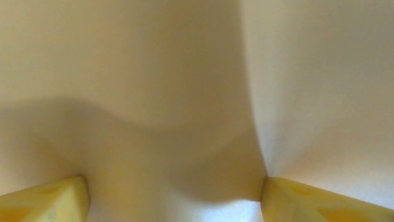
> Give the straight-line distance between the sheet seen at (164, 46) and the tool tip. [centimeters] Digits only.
5.1
